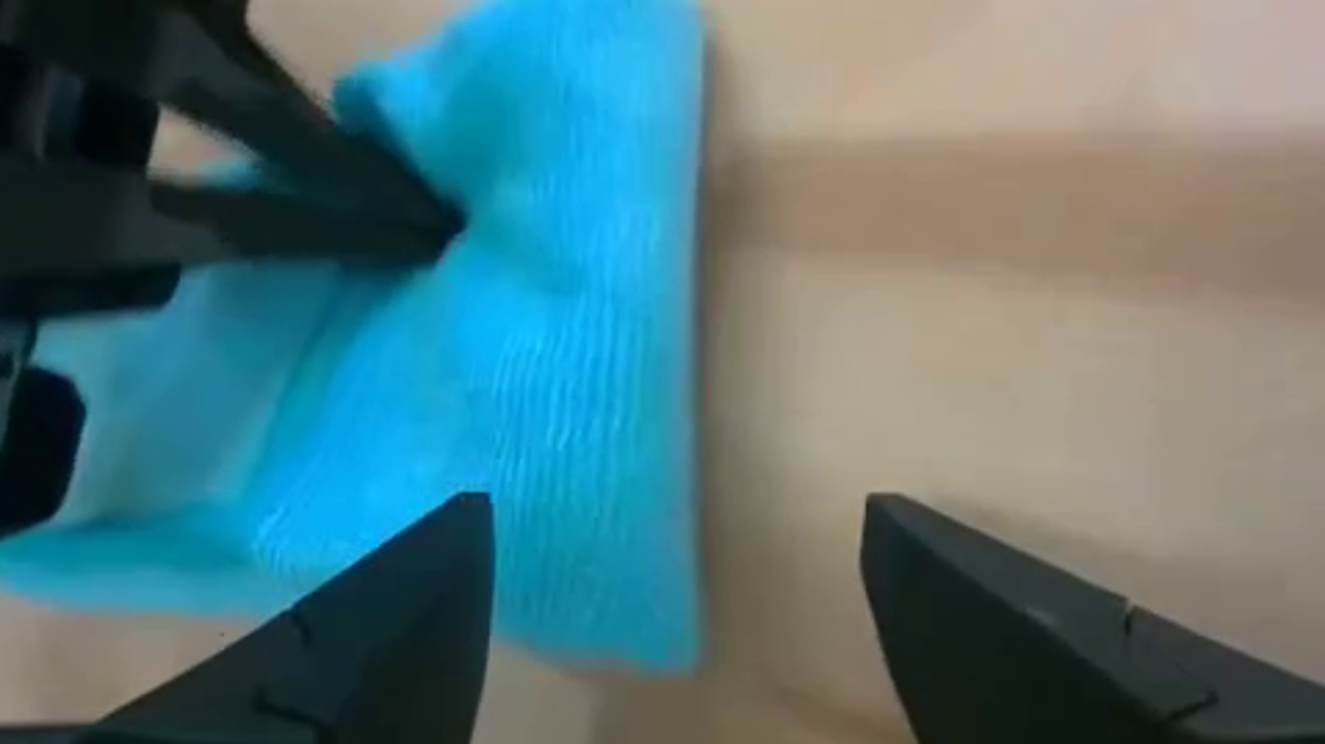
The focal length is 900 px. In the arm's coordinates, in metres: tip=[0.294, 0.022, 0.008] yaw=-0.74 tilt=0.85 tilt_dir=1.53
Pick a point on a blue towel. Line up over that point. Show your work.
Blue towel: pixel (330, 394)
Spot straight below the gripper: (775, 543)
Gap right in the picture ≈ -0.087 m
Gap up in the picture ≈ 0.032 m
Picture right, in the arm's axes = (cos(yaw), sin(yaw)) = (cos(-0.74), sin(-0.74)) = (0.738, -0.674)
Picture up, in the arm's axes = (-sin(yaw), cos(yaw)) = (0.674, 0.738)
Move = gap right * picture right + gap up * picture up = -0.087 * (0.738, -0.674) + 0.032 * (0.674, 0.738) = (-0.043, 0.082) m
New position = tip + move = (0.294, 0.022) + (-0.043, 0.082) = (0.251, 0.104) m
Distance to move = sqrt((-0.043)^2 + 0.082^2) = 0.093 m
Lined up already (within 0.02 m)? 0.093 >= 0.02, so no
